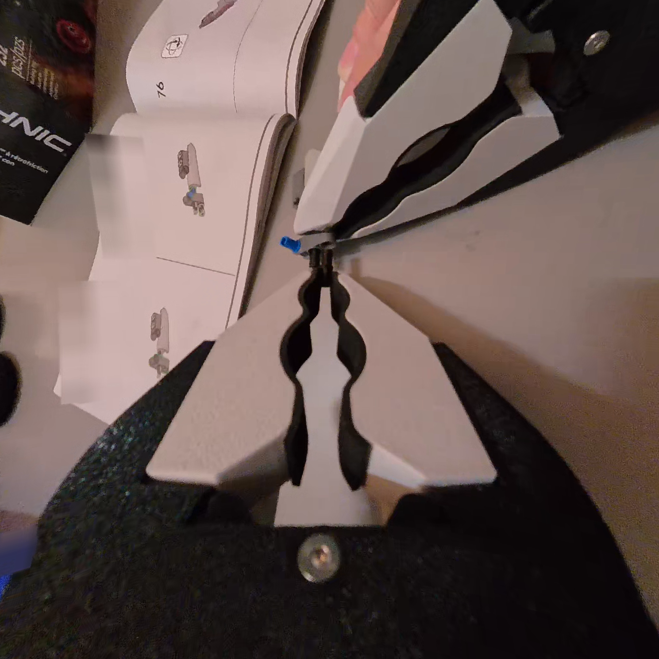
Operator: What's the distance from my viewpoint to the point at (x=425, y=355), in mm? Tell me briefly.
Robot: In this image, the depth of the point at (x=425, y=355) is roughly 93 millimetres.
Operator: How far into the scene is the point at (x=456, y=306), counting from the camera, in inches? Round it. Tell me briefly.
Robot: Looking through the camera, the point at (x=456, y=306) is about 6 inches away.
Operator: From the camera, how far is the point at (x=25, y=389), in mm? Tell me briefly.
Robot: The depth of the point at (x=25, y=389) is 250 millimetres.
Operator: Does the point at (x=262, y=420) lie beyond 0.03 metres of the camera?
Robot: yes
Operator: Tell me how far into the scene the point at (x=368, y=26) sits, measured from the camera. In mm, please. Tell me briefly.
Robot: In camera coordinates, the point at (x=368, y=26) has a depth of 116 millimetres.
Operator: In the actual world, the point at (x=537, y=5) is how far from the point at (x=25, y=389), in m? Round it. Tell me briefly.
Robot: The 3D distance between the point at (x=537, y=5) and the point at (x=25, y=389) comes to 0.34 metres.
